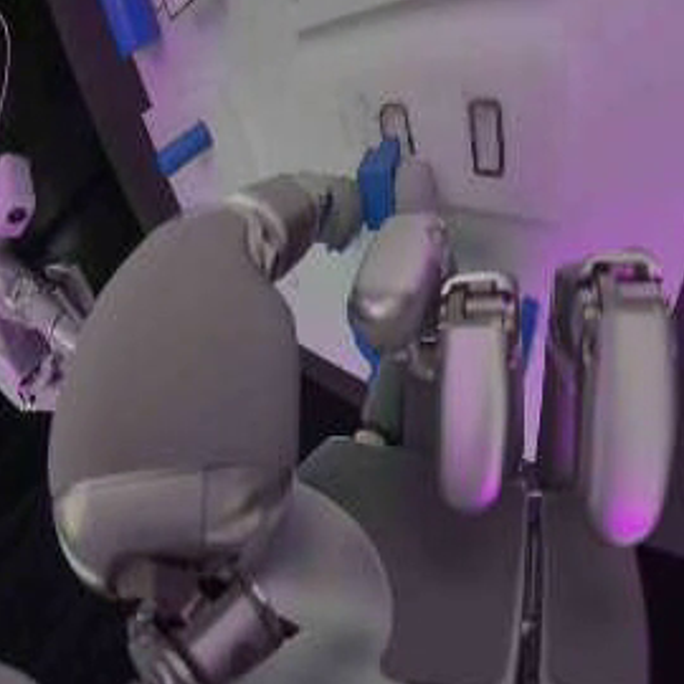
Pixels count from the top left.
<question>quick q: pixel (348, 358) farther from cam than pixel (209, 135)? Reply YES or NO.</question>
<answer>YES</answer>
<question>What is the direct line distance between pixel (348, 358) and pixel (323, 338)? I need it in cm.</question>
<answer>2.6</answer>
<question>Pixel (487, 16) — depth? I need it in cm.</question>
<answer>8.0</answer>
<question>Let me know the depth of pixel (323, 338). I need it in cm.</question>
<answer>29.9</answer>
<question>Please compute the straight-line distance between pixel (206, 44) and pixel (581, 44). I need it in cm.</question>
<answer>19.1</answer>
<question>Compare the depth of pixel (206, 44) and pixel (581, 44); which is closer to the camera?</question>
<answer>pixel (581, 44)</answer>
